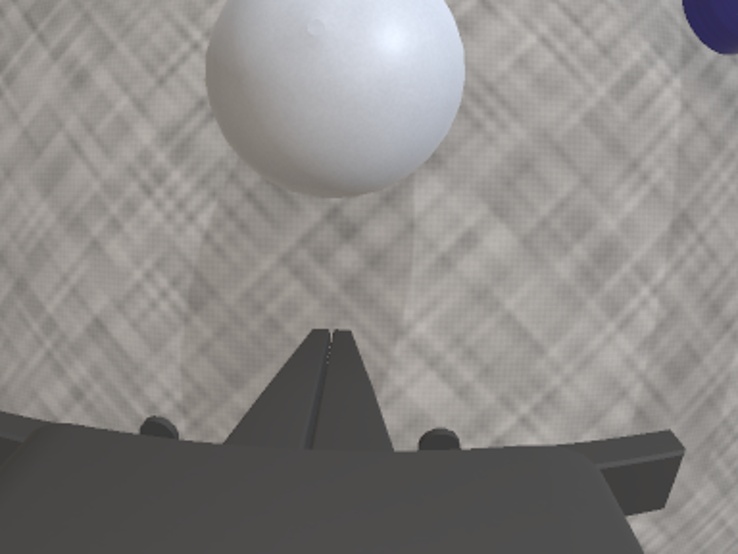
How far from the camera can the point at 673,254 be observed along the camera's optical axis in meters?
0.161

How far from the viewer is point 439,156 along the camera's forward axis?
0.161 m

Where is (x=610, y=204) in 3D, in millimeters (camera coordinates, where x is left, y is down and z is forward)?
(-80, -22, 160)

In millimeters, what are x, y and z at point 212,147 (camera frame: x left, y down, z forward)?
(52, -42, 164)

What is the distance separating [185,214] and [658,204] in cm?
16.1

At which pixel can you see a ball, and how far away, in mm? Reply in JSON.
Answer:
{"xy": [335, 70], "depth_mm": 96}

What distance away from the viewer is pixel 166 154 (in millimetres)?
165

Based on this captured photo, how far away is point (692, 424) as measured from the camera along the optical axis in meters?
0.169

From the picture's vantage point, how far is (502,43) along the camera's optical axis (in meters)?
0.155

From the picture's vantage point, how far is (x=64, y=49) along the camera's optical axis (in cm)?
16.2

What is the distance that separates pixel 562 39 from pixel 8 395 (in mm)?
255

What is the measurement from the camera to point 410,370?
0.170m

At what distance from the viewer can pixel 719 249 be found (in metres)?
0.160
